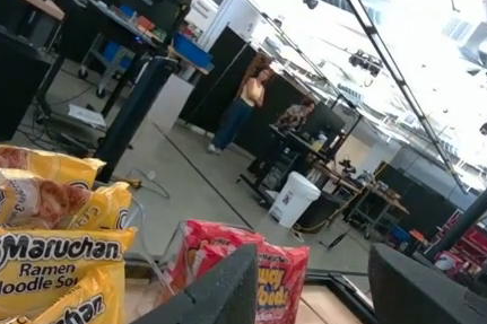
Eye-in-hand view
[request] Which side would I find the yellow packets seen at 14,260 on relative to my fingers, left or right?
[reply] Left.
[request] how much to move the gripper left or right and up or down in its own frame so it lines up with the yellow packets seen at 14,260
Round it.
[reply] Left: 17 centimeters; down: 5 centimeters.
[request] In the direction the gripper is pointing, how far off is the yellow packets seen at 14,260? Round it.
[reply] Approx. 9 centimeters.
